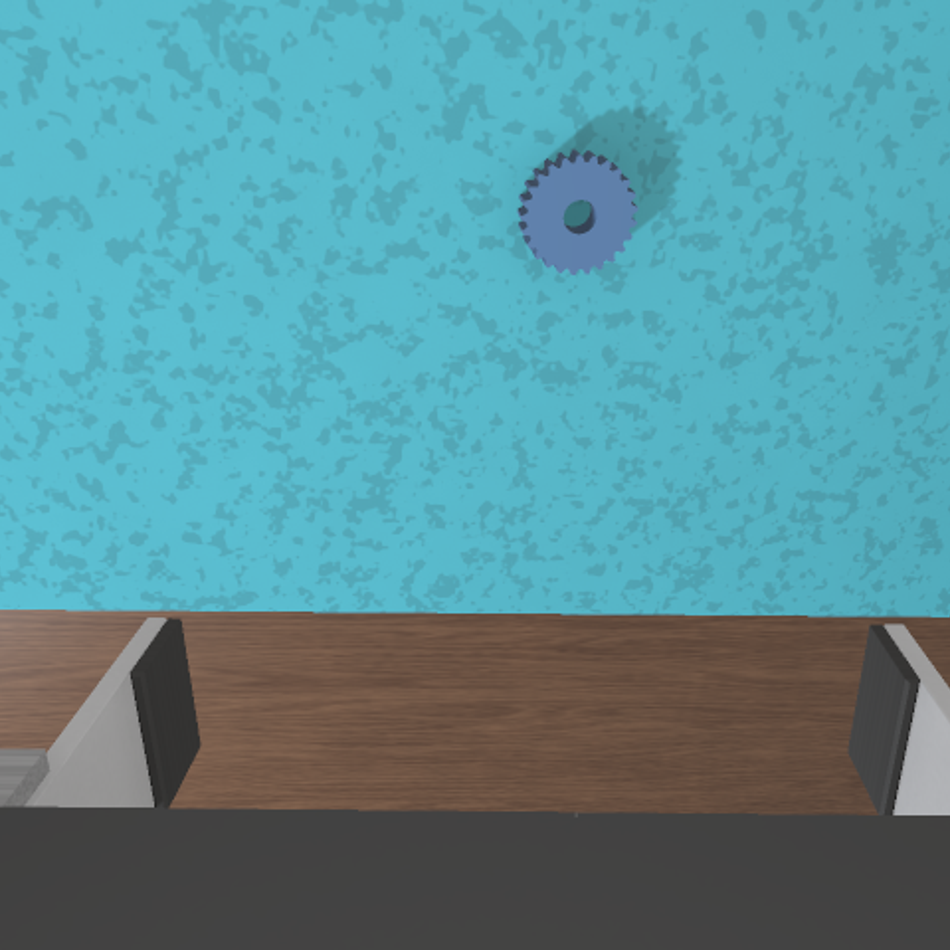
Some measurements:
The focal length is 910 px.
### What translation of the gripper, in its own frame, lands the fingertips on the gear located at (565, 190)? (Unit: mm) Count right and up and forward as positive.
12, 54, 201

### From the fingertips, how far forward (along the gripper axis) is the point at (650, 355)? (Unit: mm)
226

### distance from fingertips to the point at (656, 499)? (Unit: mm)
254

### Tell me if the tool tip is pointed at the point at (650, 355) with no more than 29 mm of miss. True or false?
False.

